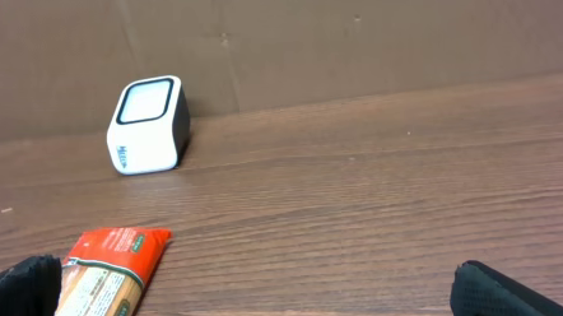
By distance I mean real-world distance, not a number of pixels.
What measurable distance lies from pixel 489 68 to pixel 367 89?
0.558 ft

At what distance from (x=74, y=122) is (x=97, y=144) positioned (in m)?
0.111

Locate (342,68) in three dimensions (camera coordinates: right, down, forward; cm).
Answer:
(8.9, -13.4, 61.5)

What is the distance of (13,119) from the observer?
2.393 feet

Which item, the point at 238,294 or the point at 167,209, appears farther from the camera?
the point at 167,209

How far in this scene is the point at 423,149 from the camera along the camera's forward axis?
0.477 meters

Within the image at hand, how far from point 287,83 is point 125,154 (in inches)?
10.36

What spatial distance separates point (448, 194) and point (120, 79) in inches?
20.63

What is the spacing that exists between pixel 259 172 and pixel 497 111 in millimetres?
304

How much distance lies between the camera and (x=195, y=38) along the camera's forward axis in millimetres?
613

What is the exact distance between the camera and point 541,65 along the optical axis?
0.583m

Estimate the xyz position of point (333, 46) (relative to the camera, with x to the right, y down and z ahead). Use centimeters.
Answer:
(7.5, -16.3, 59.9)

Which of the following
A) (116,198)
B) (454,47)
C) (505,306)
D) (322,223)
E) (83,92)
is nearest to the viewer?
(505,306)

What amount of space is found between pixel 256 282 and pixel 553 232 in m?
0.239

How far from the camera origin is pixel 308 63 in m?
0.615

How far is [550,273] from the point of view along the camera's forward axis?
31.1 centimetres

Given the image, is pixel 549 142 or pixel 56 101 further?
pixel 56 101

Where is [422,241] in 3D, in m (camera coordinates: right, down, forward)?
(0.117, 0.069, 0.358)

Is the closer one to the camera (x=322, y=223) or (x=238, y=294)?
(x=238, y=294)

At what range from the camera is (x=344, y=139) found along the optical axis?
529 millimetres

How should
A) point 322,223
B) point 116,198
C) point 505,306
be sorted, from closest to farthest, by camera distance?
point 505,306 < point 322,223 < point 116,198

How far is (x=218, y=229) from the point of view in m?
0.414

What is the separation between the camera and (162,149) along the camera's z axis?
0.518 m
